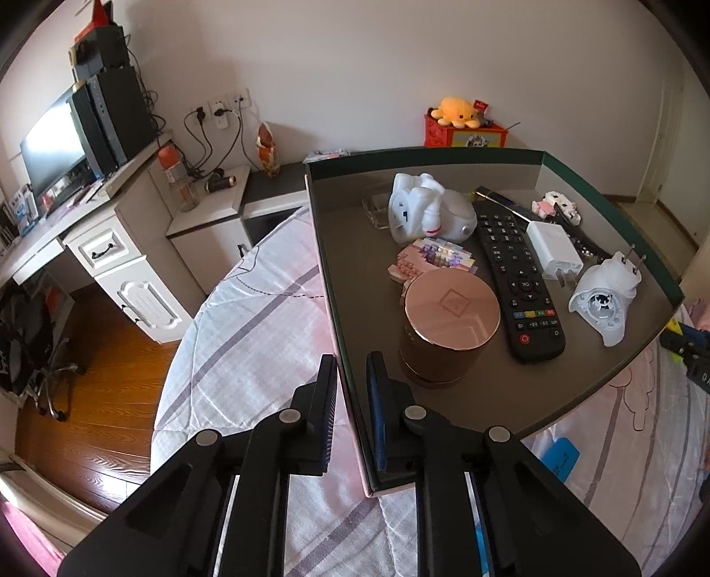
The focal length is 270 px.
how far away is the point at (162, 243) from the camera in this shot
Measure in m. Reply in plain English.
Answer:
The depth of the point at (162, 243) is 0.769 m.
In the actual world, the black remote at (514, 275) is how far from the white toy at (422, 208) in m? Reply in plain English.
Answer:
The Euclidean distance from the black remote at (514, 275) to the white toy at (422, 208) measures 0.080 m.
Between the white charger at (554, 248) and the copper round tin at (451, 310), which is at greater depth? Reply in plain English.
Answer:
In this photo, of the white charger at (554, 248) and the copper round tin at (451, 310), the more distant one is the white charger.
Which is further into the scene, the white toy at (422, 208) or the box at (443, 153)? Reply in plain English.
Answer:
Of the white toy at (422, 208) and the box at (443, 153), the more remote from the camera is the box.
In this picture, how far from the camera is the point at (444, 374) in m? Reply in plain English.
Answer:
The camera sees the point at (444, 374) at a depth of 0.121 m.
